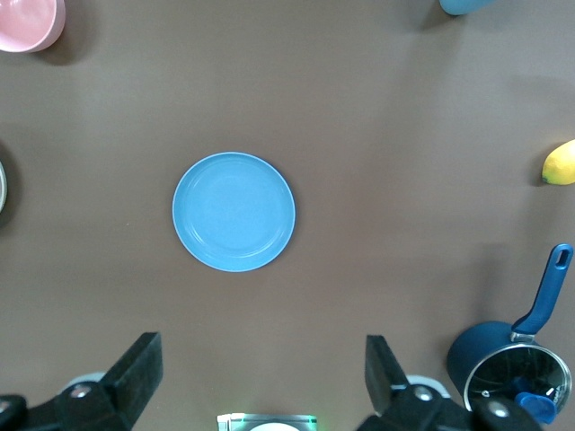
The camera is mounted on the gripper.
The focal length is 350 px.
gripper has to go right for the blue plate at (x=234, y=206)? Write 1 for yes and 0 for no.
0
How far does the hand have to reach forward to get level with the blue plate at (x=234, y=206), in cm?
42.8 cm.
